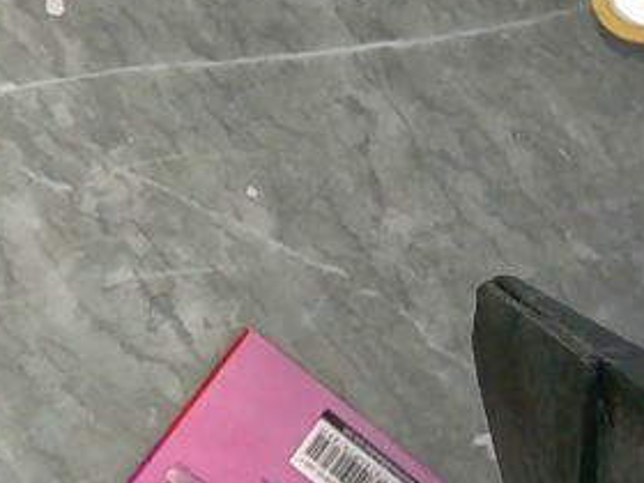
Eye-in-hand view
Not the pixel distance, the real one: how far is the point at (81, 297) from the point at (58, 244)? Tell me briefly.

My estimate is 2.0cm.

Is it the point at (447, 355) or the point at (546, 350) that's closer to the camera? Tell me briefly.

The nearer one is the point at (546, 350).

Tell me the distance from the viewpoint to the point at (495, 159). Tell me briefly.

About 35.9cm from the camera.

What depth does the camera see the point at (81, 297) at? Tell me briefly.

It's 31.3cm away.

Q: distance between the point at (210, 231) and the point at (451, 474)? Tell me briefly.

That's roughly 12.9cm.

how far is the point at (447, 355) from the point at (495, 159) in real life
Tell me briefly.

7.8cm or so.

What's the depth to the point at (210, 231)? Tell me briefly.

Its depth is about 32.7cm.

